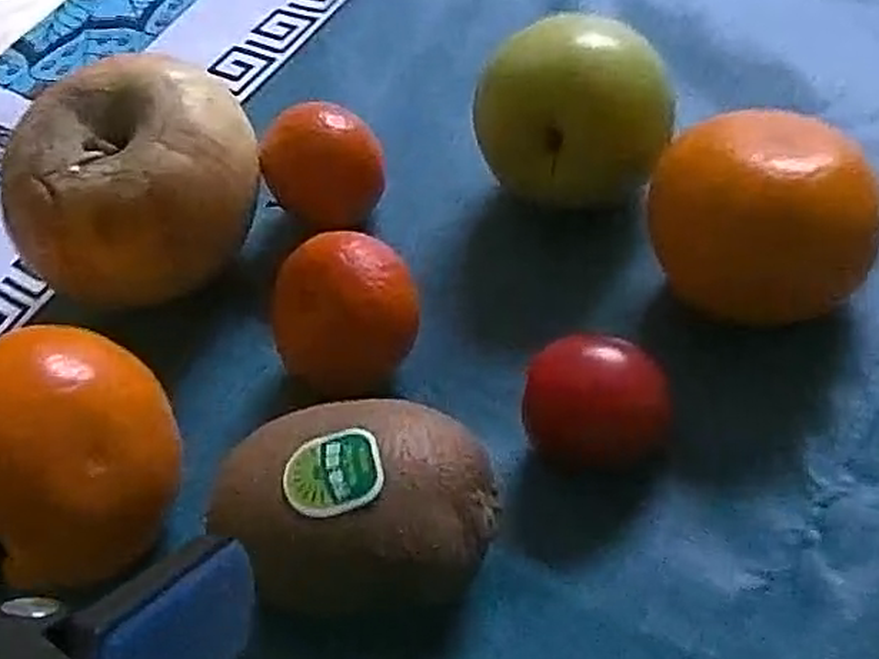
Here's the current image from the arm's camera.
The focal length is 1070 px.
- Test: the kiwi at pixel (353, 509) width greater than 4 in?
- no
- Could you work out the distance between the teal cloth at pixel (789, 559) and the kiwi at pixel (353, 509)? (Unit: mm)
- It comes to 94 mm.
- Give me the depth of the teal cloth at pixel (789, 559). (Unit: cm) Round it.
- I'd say 22 cm.
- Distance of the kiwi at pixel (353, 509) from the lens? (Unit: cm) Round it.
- Approximately 20 cm.
